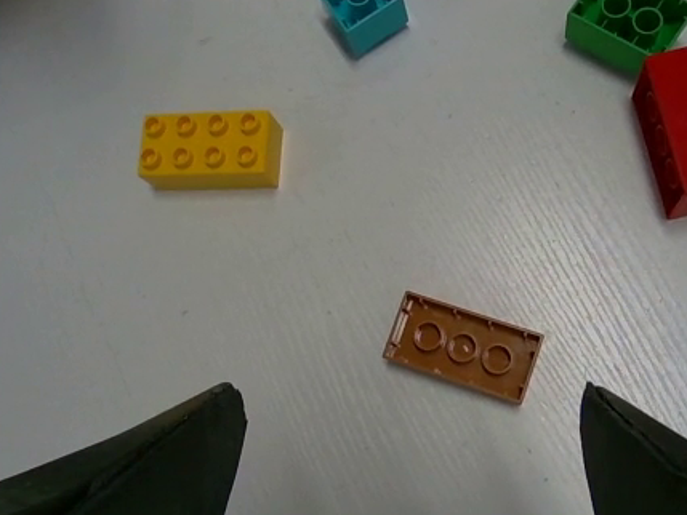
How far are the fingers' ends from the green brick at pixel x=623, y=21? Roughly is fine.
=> 22 cm
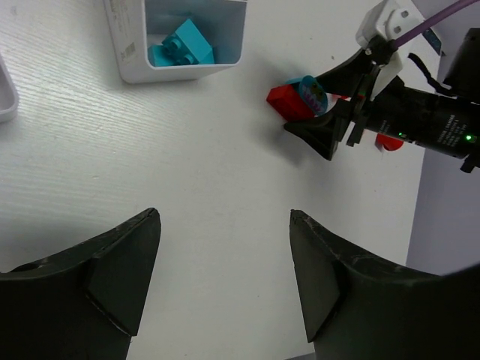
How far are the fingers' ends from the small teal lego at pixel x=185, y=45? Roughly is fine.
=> 17 cm
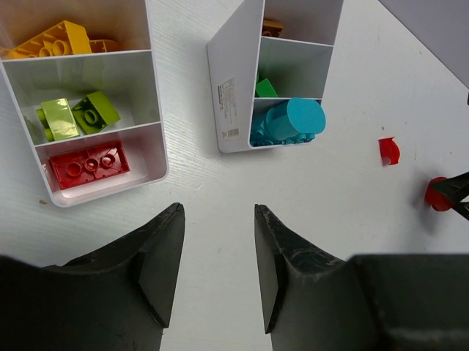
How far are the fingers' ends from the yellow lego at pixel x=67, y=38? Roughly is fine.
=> 19 cm
